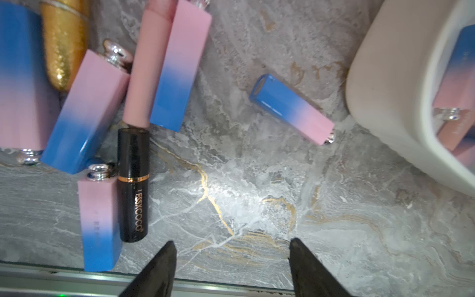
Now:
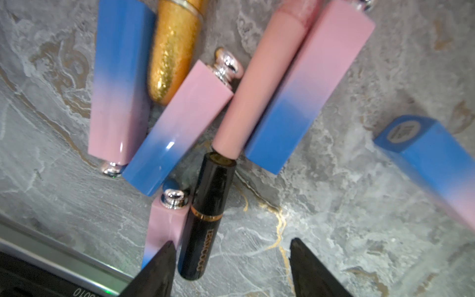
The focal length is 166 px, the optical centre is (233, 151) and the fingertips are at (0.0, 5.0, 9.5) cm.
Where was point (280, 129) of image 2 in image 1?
[169, 95]
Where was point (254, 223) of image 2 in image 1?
[182, 182]
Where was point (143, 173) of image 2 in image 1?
[61, 152]
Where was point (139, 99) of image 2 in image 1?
[42, 90]
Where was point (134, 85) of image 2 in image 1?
[34, 77]
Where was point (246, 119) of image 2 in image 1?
[144, 93]
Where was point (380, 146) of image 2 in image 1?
[253, 101]
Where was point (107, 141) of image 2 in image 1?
[17, 131]
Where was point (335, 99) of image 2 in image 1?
[214, 71]
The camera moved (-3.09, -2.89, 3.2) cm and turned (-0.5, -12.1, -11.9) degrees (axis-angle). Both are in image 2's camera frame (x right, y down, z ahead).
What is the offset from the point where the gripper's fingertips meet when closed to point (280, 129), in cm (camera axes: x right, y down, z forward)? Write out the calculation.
Same point in image 1: (169, 95)
Lens distortion: small
Without the rotation = (169, 95) rotated by (0.5, 12.1, 11.9) degrees = (219, 88)
Parallax in x = 219 - 280 = -61 px
Pixels from centre = 219 - 233 = -14 px
Depth = (focal length * move right - pixels from centre * move ahead) / parallax = (166 * (-3.09) - (-14) * 3.2) / (-61) = (-512.94 - (-44.8)) / (-61) = -468.14 / (-61) = 7.7 cm
Right of the camera = (x - centre x) * depth / focal length = (280 - 233) * 7.7 / 166 = 2.2 cm
Down from the camera = (y - centre y) * depth / focal length = (129 - 151) * 7.7 / 166 = -1.0 cm
From the fingertips = (right, down, depth) - fingertips = (2.2, -1.0, 7.7) - (0.0, 5.0, 9.5) = (2.2, -6.0, -1.8) cm
Between the fingers? no
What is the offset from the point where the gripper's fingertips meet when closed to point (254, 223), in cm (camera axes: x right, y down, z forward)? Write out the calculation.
Same point in image 1: (182, 182)
Lens distortion: small
Without the rotation = (182, 182) rotated by (0.5, 12.1, 11.9) degrees = (214, 172)
Parallax in y = 172 - 223 = -51 px
Pixels from centre = 172 - 151 = 21 px
Depth = (focal length * move down - pixels from centre * move ahead) / parallax = (166 * (-2.89) - 21 * 3.2) / (-51) = (-479.74 - 67.2) / (-51) = -546.94 / (-51) = 10.7 cm
Right of the camera ≈ 1.4 cm
Down from the camera ≈ 4.3 cm
From the fingertips = (right, down, depth) - fingertips = (1.4, 4.3, 10.7) - (0.0, 5.0, 9.5) = (1.4, -0.7, 1.2) cm
Between the fingers? maybe
